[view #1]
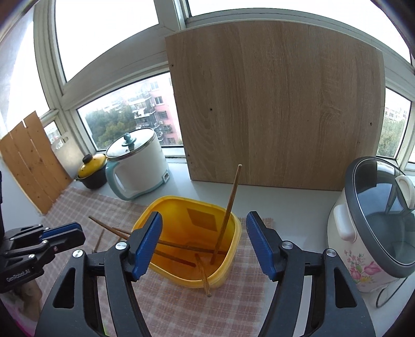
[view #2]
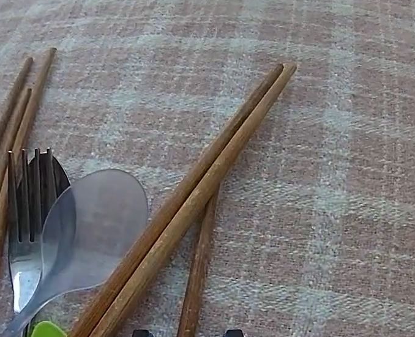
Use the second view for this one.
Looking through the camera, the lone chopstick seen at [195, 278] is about 0.13 meters away.
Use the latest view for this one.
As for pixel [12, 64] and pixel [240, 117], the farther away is pixel [12, 64].
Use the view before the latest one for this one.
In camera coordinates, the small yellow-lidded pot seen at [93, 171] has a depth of 0.50 meters.
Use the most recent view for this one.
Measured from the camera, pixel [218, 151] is 0.15 meters away.
